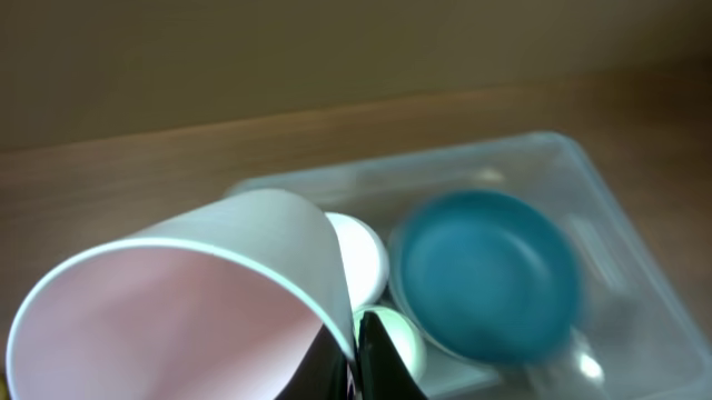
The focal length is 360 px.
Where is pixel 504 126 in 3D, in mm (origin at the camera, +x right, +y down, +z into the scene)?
(239, -121, 583)

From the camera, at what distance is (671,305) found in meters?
0.443

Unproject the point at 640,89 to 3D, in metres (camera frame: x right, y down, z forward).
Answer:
(0.498, -0.196, 0.628)

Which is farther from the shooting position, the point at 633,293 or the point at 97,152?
the point at 97,152

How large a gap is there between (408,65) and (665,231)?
1.423 ft

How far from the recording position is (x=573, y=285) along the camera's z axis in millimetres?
385

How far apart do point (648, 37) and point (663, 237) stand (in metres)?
0.352

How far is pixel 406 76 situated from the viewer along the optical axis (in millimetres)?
573

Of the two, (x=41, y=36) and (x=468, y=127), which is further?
(x=468, y=127)

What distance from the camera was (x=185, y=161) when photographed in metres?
0.544

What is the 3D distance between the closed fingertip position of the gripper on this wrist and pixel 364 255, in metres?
0.306

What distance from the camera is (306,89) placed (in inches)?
22.00

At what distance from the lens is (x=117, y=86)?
0.489 metres

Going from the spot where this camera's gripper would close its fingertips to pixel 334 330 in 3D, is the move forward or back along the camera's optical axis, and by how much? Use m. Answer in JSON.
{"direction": "back", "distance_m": 0.018}

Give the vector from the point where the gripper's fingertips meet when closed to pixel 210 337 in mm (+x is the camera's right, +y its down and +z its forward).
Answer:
(-57, 21, 47)

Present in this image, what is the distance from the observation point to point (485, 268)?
0.437 m

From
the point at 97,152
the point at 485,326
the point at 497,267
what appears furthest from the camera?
the point at 97,152

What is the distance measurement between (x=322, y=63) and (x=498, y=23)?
0.263m

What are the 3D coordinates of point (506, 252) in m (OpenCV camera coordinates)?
(0.183, 0.064, 0.441)

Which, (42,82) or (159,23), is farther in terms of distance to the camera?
(42,82)

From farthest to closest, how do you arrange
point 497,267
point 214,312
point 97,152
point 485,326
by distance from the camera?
point 97,152 > point 497,267 > point 485,326 > point 214,312

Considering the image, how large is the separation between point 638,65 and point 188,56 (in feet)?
2.510

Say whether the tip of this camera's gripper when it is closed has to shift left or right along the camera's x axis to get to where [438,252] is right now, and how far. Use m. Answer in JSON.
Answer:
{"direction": "right", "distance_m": 0.101}

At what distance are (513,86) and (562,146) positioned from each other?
0.874 feet

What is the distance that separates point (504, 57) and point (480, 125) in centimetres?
11.5

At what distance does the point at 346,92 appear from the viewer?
58.2cm

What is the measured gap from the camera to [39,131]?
530 millimetres
